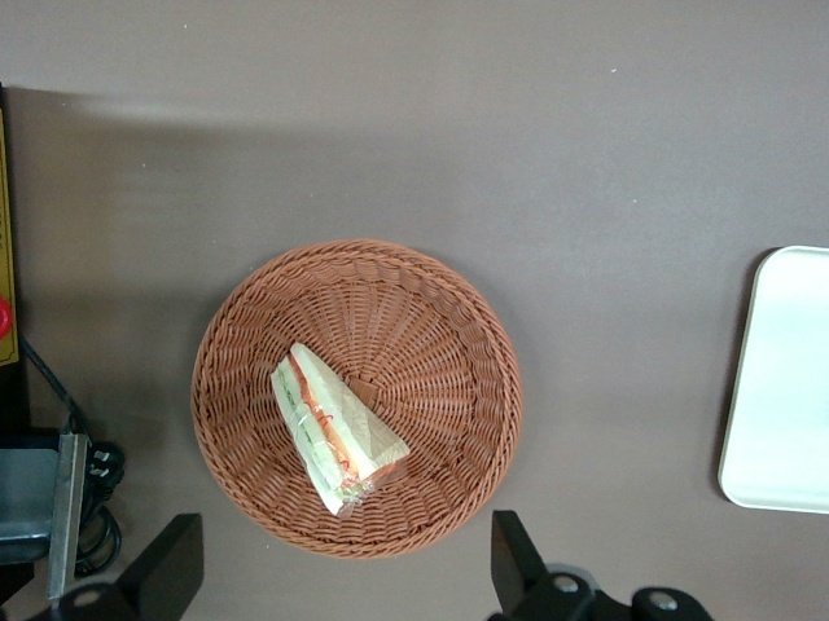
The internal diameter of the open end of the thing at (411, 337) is 274 mm.
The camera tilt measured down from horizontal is 83 deg.
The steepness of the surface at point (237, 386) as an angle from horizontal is 58 deg.
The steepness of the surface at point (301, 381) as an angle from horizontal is 46 deg.
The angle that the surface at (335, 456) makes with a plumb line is 48 deg.
